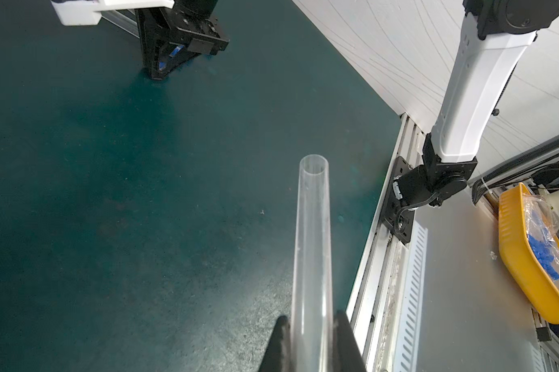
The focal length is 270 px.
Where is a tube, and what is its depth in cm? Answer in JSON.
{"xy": [306, 330], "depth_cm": 8.8}
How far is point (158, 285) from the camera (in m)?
0.244
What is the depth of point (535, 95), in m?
0.639
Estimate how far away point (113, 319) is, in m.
0.217
